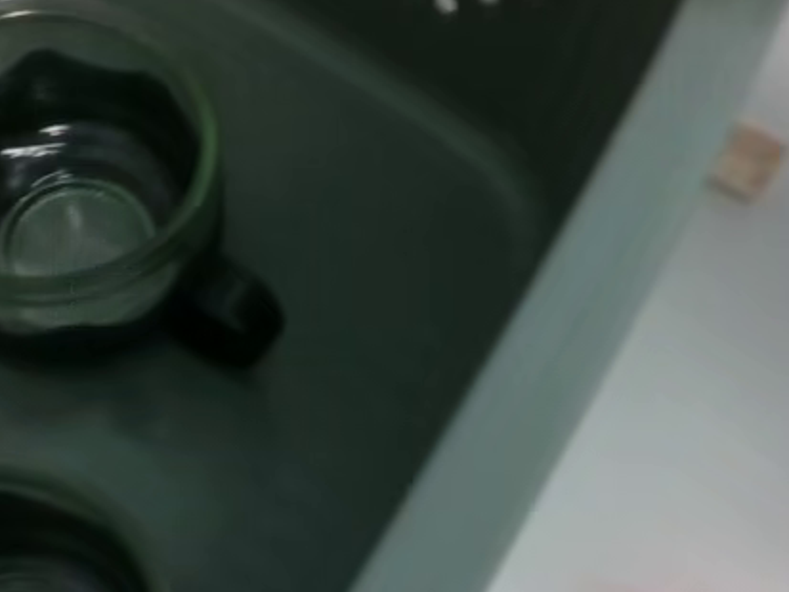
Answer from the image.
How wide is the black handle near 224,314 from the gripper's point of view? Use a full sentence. The true width of the black handle near 224,314 is 2.5 centimeters.
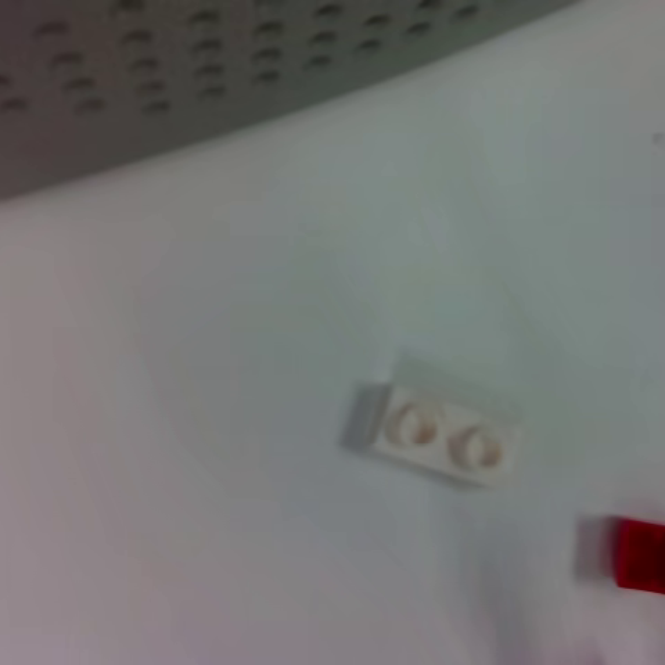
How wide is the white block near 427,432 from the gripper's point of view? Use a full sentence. The true width of the white block near 427,432 is 1.5 centimeters.
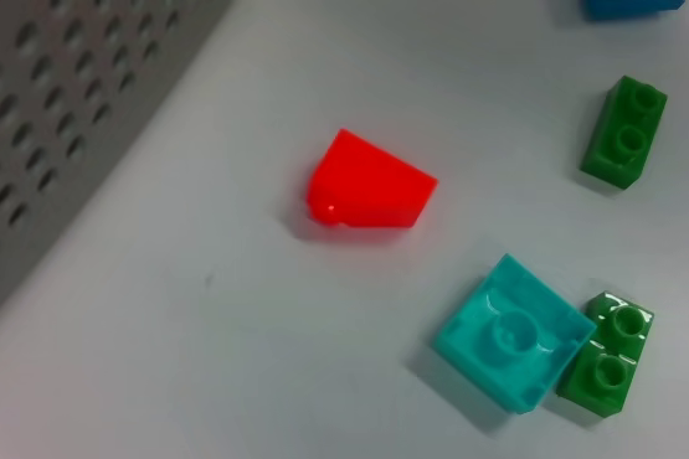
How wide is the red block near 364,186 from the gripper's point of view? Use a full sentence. The true width of the red block near 364,186 is 2.3 centimeters.
